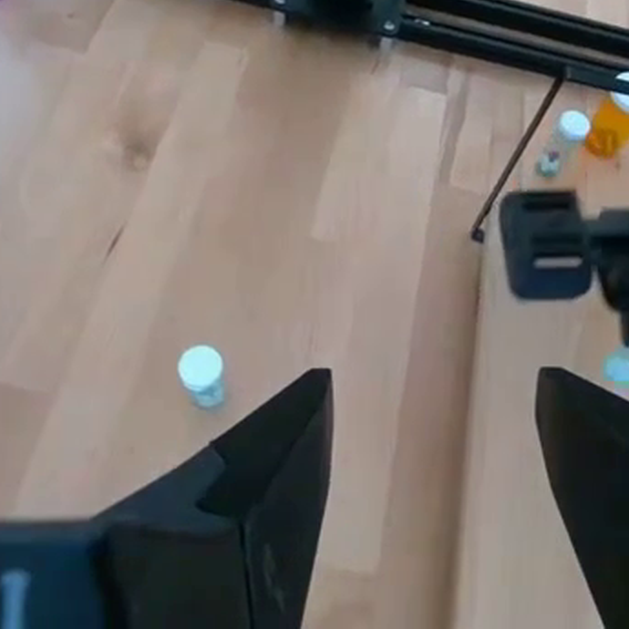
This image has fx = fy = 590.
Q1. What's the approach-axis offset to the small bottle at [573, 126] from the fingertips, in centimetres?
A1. 41.9

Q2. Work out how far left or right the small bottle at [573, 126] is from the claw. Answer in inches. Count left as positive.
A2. -6.0

